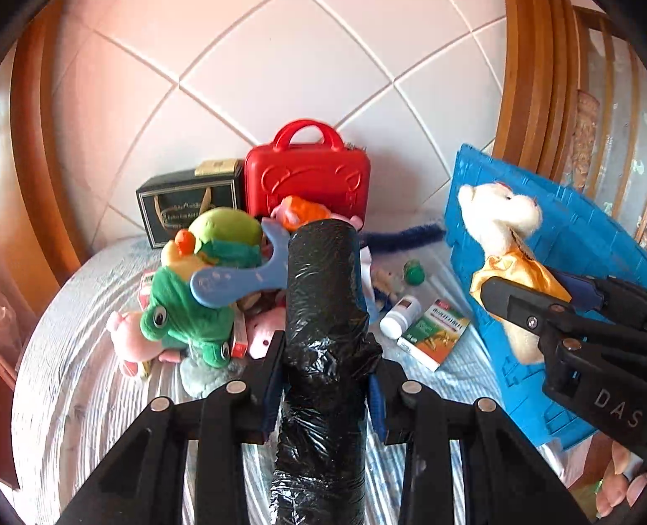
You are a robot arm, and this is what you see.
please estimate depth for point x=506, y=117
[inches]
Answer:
23.5
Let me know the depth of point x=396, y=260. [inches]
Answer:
23.0
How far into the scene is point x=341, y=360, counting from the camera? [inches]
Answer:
3.7
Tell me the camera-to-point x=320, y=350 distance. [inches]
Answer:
3.8
